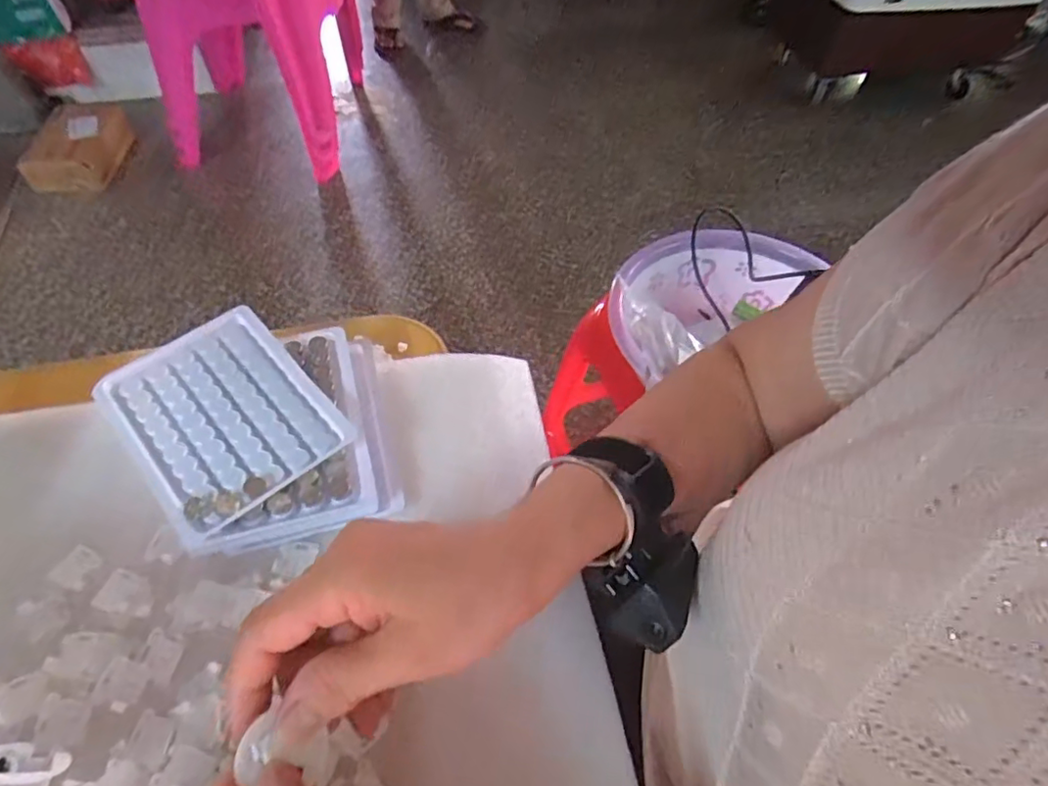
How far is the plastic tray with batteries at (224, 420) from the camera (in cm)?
33.5
